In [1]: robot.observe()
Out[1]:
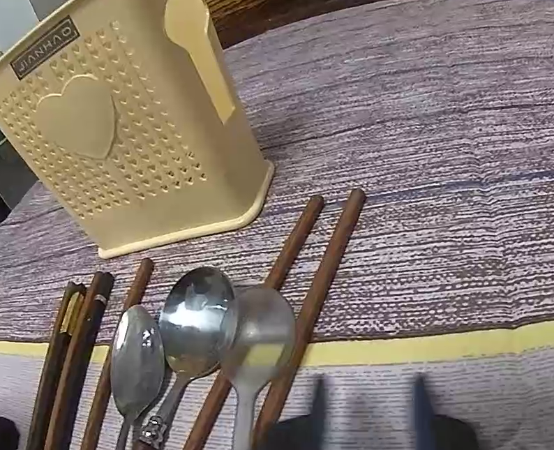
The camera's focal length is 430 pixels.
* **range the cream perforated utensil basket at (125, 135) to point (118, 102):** 2 centimeters
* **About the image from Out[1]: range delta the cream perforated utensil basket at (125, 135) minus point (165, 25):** 4 centimeters
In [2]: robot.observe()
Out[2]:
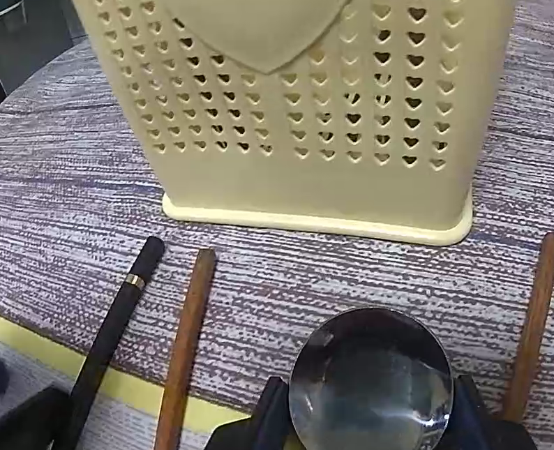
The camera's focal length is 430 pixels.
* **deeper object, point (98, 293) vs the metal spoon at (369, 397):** Point (98, 293)
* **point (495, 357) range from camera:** 12 centimeters
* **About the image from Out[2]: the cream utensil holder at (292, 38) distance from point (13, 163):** 25 centimeters
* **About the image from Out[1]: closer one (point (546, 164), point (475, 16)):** Point (546, 164)
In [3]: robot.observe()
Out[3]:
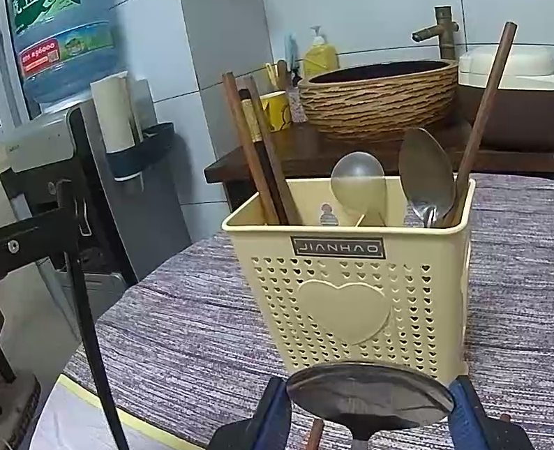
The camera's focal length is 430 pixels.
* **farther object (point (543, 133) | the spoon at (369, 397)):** Point (543, 133)
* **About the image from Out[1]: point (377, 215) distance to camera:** 21 centimeters
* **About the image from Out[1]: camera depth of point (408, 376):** 14 centimeters
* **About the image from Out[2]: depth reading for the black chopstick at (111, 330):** 15 centimeters
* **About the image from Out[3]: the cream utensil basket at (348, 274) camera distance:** 23 centimeters
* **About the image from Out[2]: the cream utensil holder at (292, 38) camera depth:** 11 centimeters
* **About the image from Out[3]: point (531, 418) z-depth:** 23 centimeters
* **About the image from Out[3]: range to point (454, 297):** 21 centimeters
